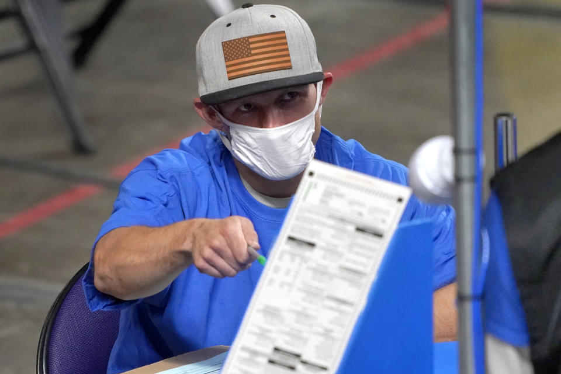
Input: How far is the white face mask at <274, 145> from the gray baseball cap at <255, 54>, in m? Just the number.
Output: 0.15
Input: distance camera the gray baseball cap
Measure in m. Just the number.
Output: 1.90
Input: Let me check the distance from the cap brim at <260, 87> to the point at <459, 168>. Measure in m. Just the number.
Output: 0.65
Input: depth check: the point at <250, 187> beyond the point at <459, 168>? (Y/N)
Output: Y
